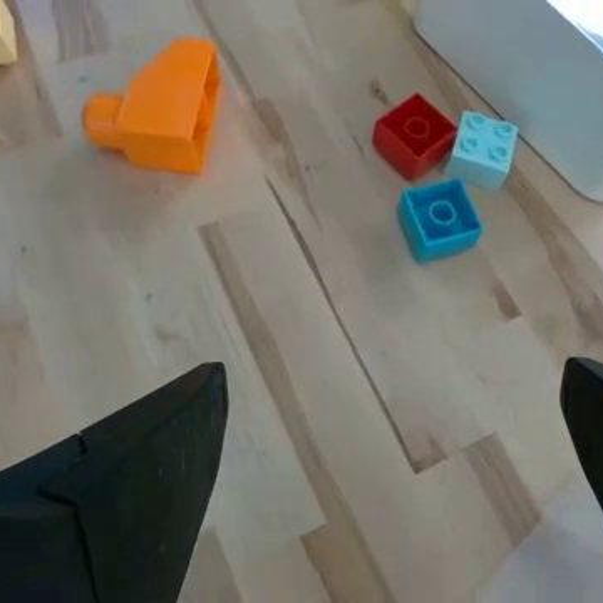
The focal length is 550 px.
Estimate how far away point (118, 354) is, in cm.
25.0
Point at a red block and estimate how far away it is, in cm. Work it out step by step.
Position in the image: (412, 131)
Edges: (388, 162), (437, 112)
Size in the image = sqrt((437 - 388)**2 + (162 - 112)**2) = 70 px
Physical size ~ 3.8 cm
Distance from the camera = focal length * physical size / size in the image = 550 * 3.8 / 70 = 29.9 cm
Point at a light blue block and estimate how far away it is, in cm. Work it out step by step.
Position in the image: (479, 164)
Edges: (473, 185), (493, 119)
Size in the image = sqrt((493 - 473)**2 + (185 - 119)**2) = 69 px
Physical size ~ 3.7 cm
Distance from the camera = focal length * physical size / size in the image = 550 * 3.7 / 69 = 29.5 cm
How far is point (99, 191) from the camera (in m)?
0.28
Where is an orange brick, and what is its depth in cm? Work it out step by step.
Position in the image: (151, 123)
Edges: (141, 165), (158, 56)
Size in the image = sqrt((158 - 141)**2 + (165 - 56)**2) = 110 px
Physical size ~ 5.6 cm
Distance from the camera = focal length * physical size / size in the image = 550 * 5.6 / 110 = 28.0 cm
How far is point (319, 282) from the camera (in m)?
0.27
